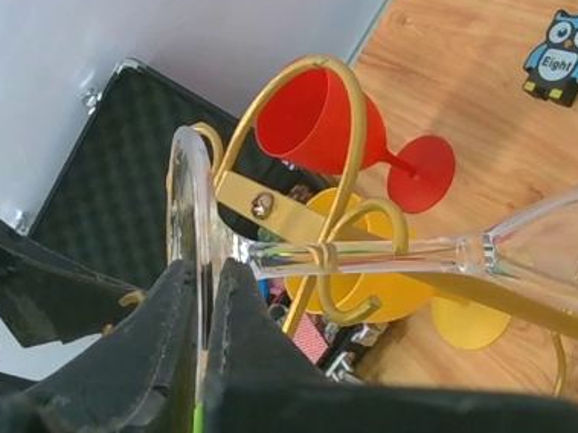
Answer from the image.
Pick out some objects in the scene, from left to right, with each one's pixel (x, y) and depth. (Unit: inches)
1. black foam-lined case: [104, 211], 29.3 in
2. red plastic goblet: [307, 122], 21.2 in

